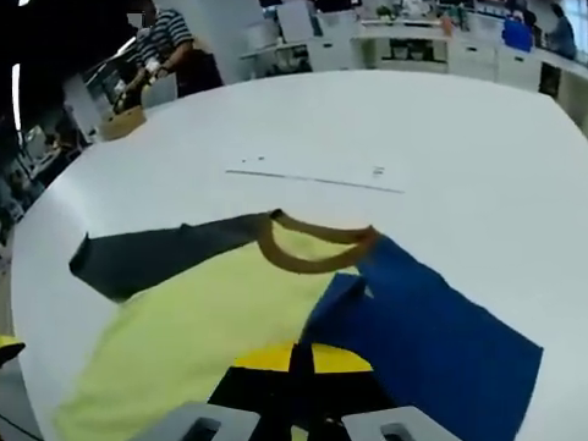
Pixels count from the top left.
<question>Check whether the surface at (427, 66) lies at a greater depth than the surface at (252, 26).
A. Yes
B. No</question>
<answer>A</answer>
<question>I need to know: is the surface at (218, 37) nearer the camera than the surface at (495, 328) is?
A. No
B. Yes</question>
<answer>A</answer>
<question>Work out how far the surface at (280, 315) is from the camera's viewpoint.
A. 13 cm
B. 21 cm</question>
<answer>B</answer>
